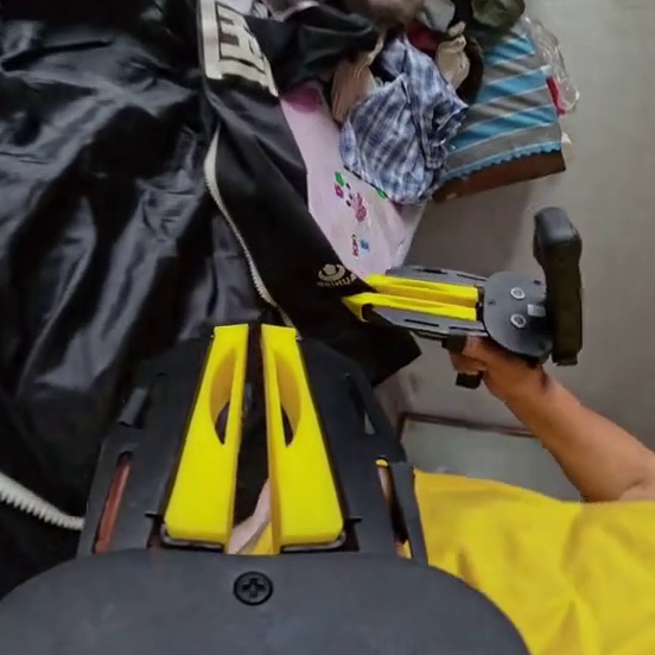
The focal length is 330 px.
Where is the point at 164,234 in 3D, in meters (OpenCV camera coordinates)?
(-0.123, -0.074, 0.232)

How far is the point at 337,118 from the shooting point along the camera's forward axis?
62.0 cm

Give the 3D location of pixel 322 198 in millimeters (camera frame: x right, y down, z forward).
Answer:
(-2, -205, 517)

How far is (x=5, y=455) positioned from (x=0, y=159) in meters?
0.186

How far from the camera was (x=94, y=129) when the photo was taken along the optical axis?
0.176 metres

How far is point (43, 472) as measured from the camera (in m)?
0.138

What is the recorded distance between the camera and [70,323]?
0.165m

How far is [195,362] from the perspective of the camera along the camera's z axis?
97 millimetres

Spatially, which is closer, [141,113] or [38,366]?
[38,366]

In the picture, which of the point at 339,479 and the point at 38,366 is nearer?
the point at 339,479

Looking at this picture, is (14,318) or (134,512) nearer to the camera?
(134,512)

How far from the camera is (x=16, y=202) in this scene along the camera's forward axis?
13.3 cm

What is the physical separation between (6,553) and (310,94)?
2.482 feet

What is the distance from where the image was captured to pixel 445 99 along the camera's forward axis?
2.348ft

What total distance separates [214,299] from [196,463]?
0.222 m

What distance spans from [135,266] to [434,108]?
0.842m

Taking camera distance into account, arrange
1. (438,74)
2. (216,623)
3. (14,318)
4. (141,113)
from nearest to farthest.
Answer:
(216,623)
(14,318)
(141,113)
(438,74)

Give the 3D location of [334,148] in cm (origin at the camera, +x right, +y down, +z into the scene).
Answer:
(2.6, -34.0, 59.8)

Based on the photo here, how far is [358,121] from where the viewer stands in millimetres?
655

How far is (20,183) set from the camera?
0.442 ft

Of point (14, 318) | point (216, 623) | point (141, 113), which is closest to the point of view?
point (216, 623)

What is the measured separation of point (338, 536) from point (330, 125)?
0.703 m
